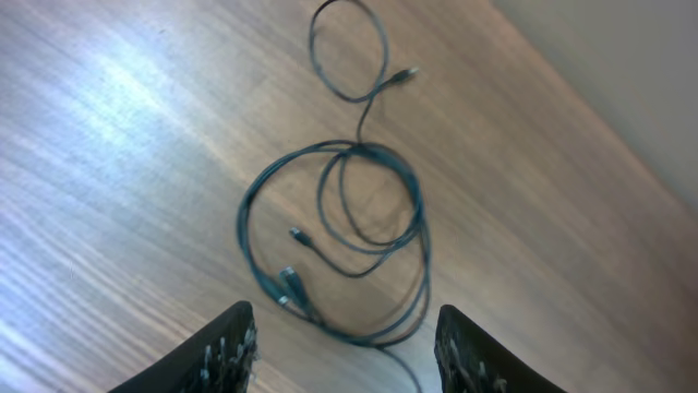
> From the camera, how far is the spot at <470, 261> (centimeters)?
41.5 cm
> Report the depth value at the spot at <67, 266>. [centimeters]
29.0 cm
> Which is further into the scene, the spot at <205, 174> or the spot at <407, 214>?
the spot at <407, 214>
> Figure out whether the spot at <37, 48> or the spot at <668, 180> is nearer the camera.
the spot at <37, 48>
